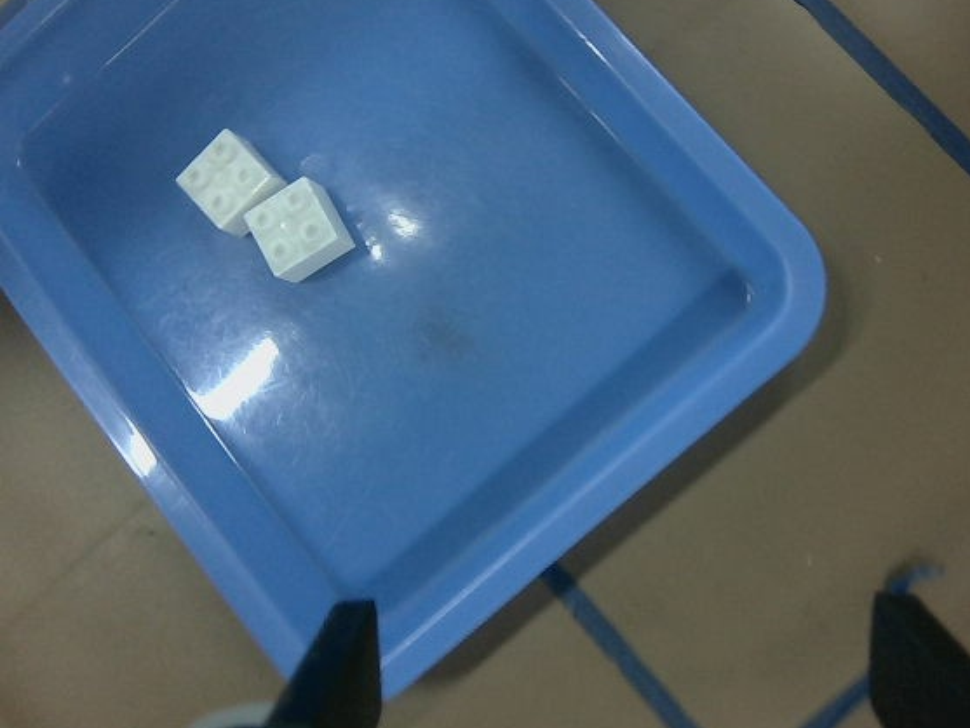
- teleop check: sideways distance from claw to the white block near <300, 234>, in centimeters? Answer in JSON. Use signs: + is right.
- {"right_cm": -12.2}
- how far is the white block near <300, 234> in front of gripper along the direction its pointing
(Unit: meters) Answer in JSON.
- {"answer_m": 0.189}
